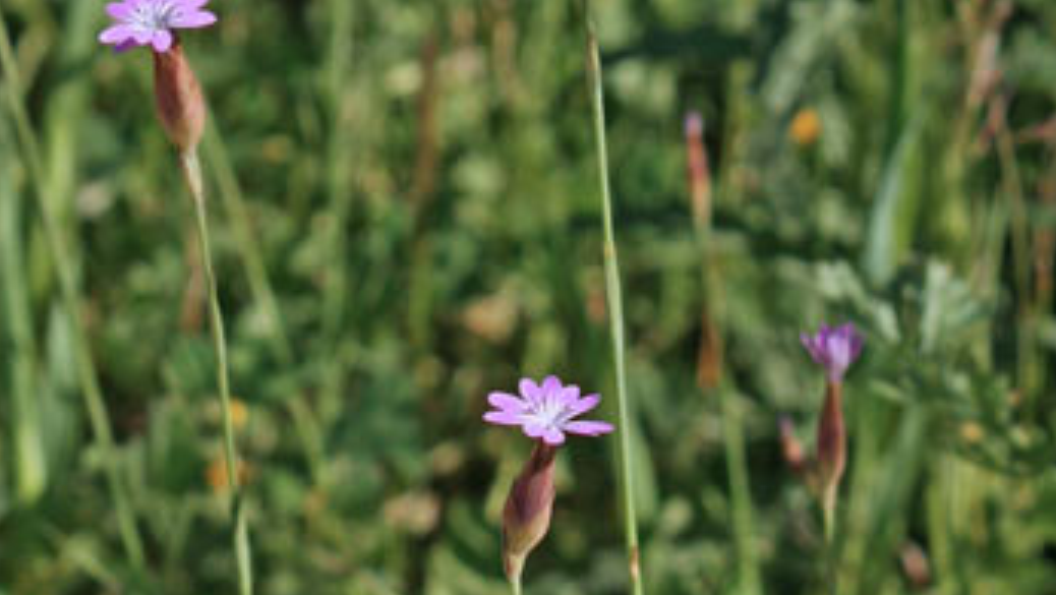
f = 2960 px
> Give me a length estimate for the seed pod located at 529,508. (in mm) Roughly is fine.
11 mm
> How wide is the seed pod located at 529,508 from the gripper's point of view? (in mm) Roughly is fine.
4 mm
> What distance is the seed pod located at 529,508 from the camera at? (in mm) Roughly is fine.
242 mm
